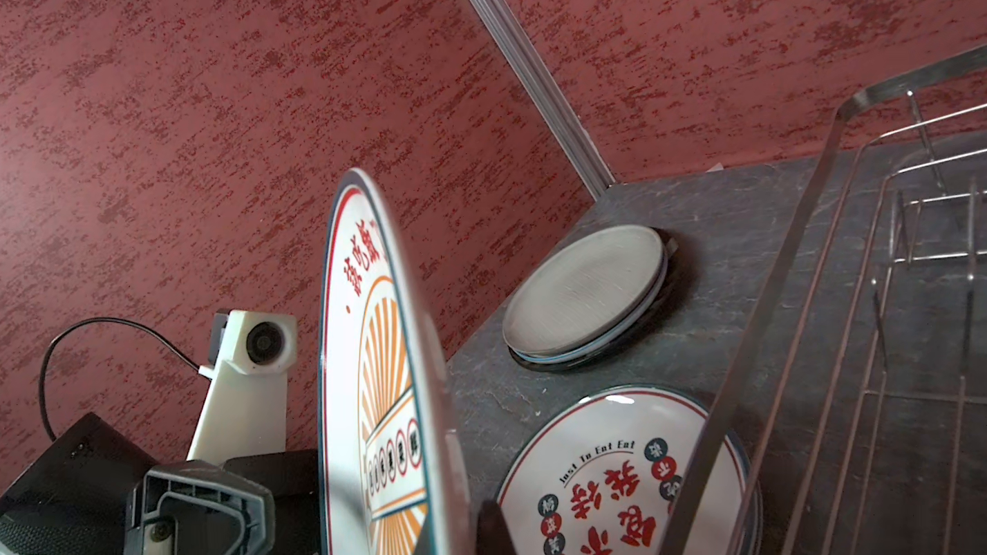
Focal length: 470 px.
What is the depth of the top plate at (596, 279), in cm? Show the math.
Physical size ~ 20.4 cm
Edge pixels: (506, 342), (660, 239)
Apparent size = sqrt((660 - 506)**2 + (342 - 239)**2) = 185 px
Depth = focal length * physical size / apparent size = 470 * 20.4 / 185 = 51.8 cm
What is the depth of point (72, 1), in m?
0.58
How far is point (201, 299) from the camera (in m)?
0.65
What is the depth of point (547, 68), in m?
0.79
